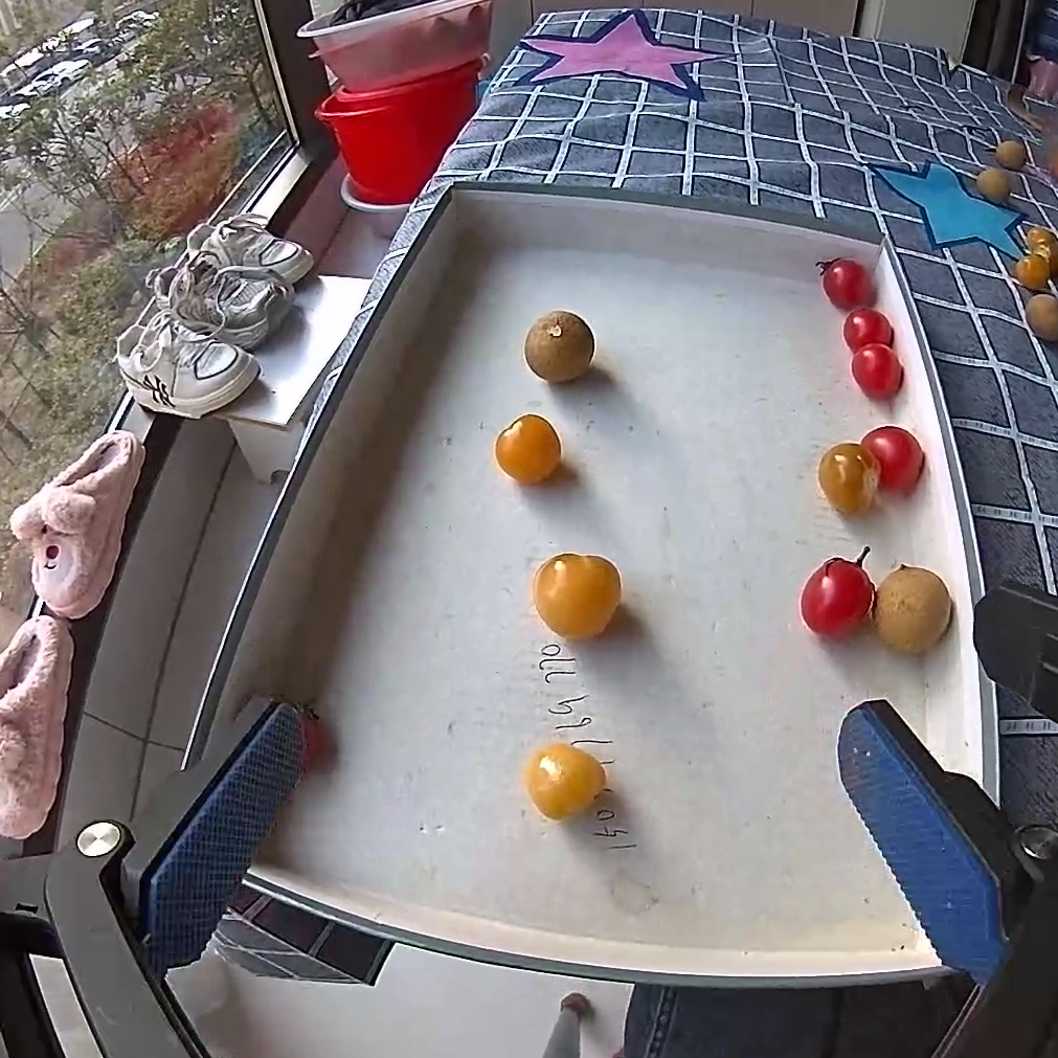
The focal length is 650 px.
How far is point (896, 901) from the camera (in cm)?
14.4
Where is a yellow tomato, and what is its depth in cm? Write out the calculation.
Pixel: (575, 592)
Endpoints: (533, 592), (619, 600)
Span in pixels = sqrt((619 - 533)^2 + (600 - 592)^2) = 86 px
Actual span ≈ 2.4 cm
Depth = focal length * actual span / span in pixels = 650 * 2.4 / 86 = 18.1 cm
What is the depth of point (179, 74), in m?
0.86
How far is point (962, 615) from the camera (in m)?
0.16
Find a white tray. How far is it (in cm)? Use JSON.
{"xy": [726, 861], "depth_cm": 15.4}
